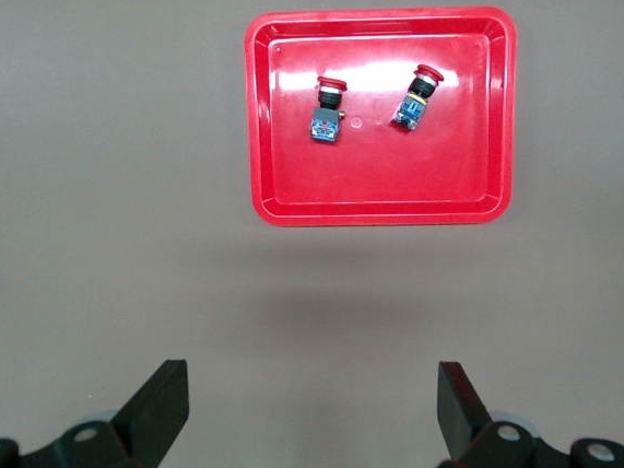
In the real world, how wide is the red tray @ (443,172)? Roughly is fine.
33 centimeters.

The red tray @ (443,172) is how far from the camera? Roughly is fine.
56 centimeters.

